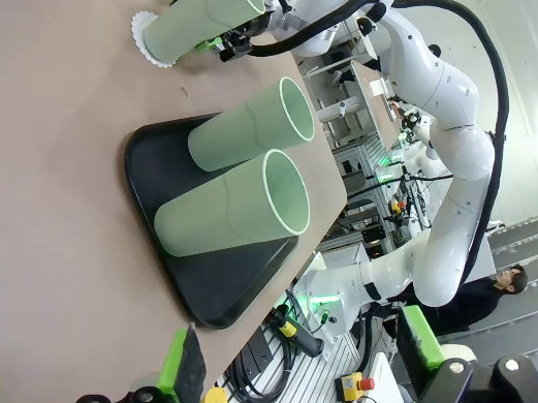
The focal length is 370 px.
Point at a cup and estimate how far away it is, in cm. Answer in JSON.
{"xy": [256, 203], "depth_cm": 32.2}
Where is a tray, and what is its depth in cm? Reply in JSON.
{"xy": [217, 284], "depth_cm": 44.4}
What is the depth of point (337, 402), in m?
0.940
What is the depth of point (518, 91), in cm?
397.2
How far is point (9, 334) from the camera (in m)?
0.203
